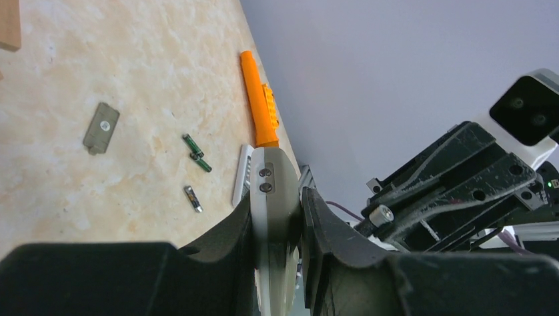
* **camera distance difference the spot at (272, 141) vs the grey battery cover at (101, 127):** 289 millimetres
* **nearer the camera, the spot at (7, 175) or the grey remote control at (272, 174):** the grey remote control at (272, 174)
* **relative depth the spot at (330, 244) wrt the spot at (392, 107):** -656 millimetres
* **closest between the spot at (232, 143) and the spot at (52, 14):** the spot at (52, 14)
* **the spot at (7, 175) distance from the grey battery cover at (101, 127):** 97 millimetres
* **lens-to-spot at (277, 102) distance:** 832 millimetres
